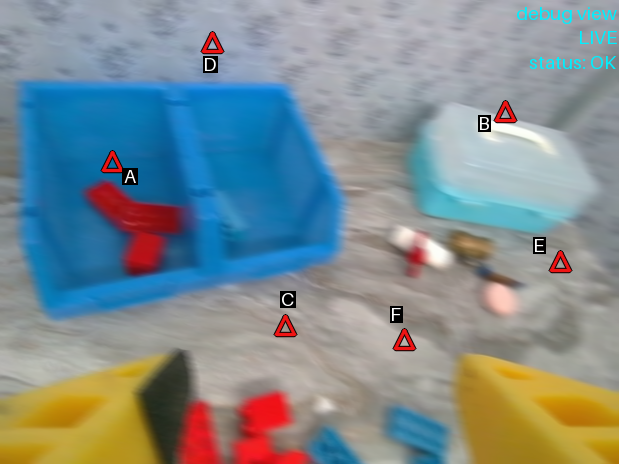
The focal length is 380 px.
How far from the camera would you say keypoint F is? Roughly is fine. 48 cm.
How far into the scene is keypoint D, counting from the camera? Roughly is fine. 48 cm.
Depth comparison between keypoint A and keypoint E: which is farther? Keypoint E.
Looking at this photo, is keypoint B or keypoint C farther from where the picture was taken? Keypoint B.
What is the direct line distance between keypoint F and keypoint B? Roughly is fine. 53 cm.
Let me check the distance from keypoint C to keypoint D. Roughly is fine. 37 cm.
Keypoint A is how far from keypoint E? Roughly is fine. 73 cm.
